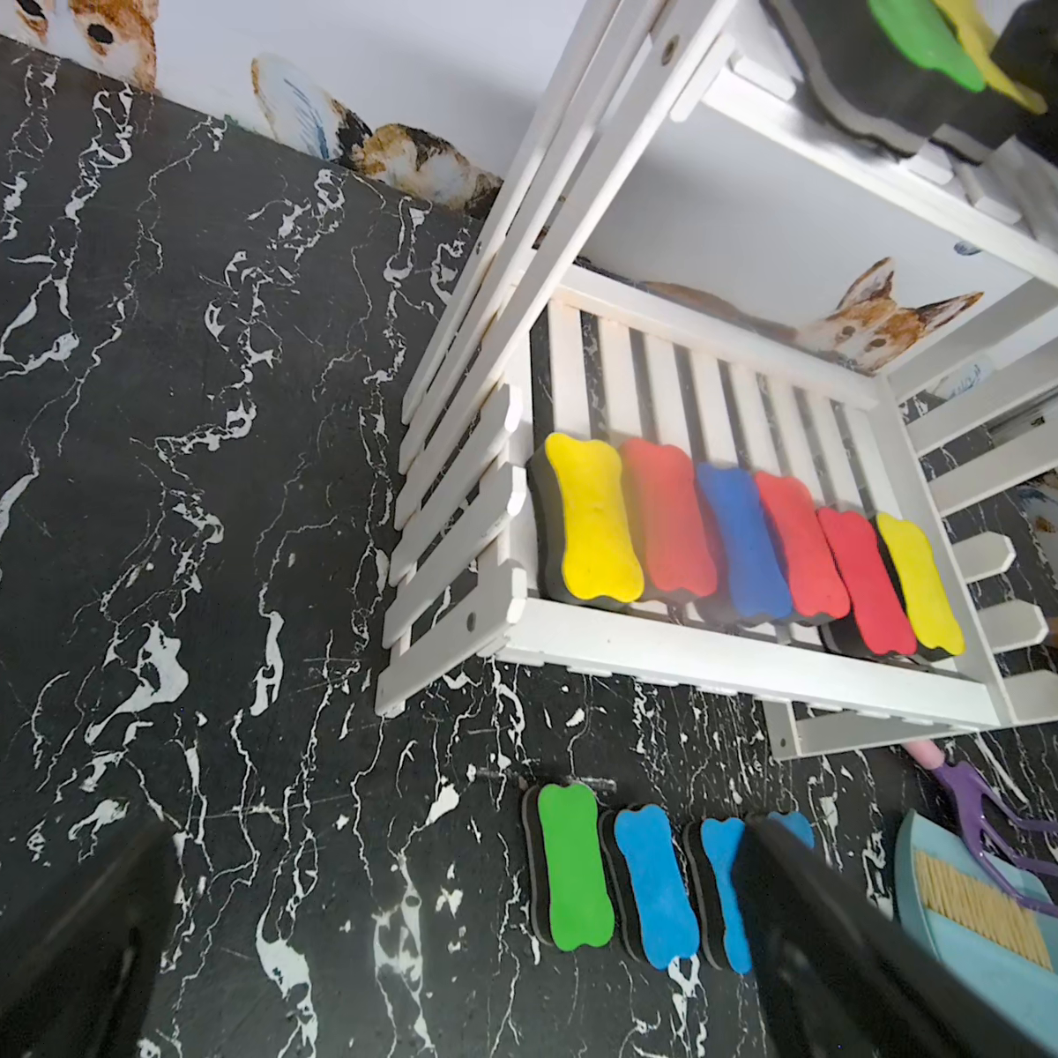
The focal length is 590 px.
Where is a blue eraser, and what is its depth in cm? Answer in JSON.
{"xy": [756, 597], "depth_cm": 25.5}
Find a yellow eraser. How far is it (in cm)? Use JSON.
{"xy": [938, 633], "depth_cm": 29.2}
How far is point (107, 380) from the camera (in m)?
0.352
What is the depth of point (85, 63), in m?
0.471
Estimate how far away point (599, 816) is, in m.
0.350
